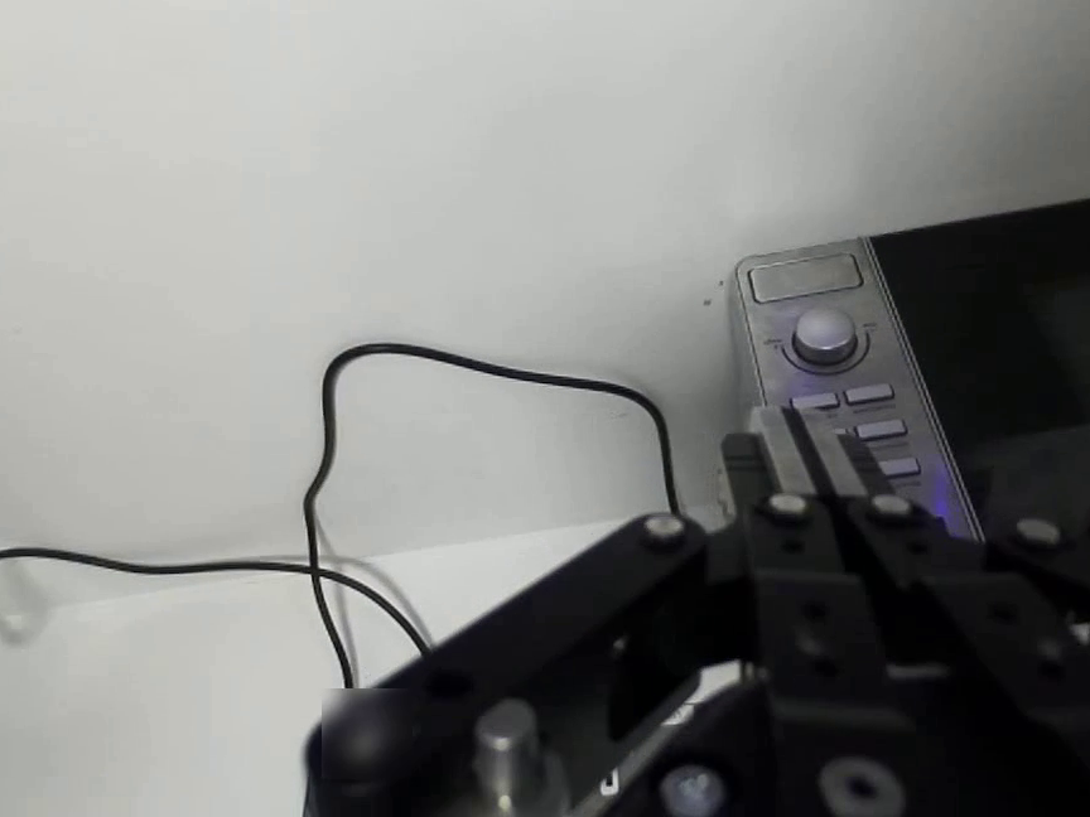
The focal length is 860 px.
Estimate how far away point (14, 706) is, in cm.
75.9
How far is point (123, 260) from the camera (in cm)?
48.4
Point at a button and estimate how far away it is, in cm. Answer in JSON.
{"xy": [900, 428], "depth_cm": 40.9}
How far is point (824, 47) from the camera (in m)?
0.41
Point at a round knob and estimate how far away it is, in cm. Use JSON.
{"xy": [826, 333], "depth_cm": 43.9}
